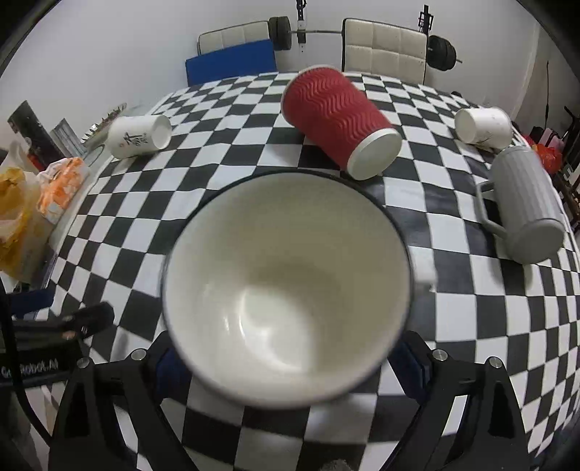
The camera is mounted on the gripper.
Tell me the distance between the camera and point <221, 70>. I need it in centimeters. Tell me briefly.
Estimated at 85.0 cm.
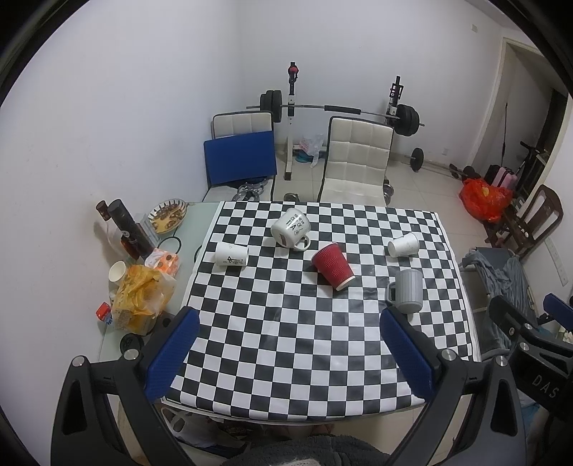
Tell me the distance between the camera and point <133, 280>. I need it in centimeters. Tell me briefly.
Estimated at 40.8 cm.
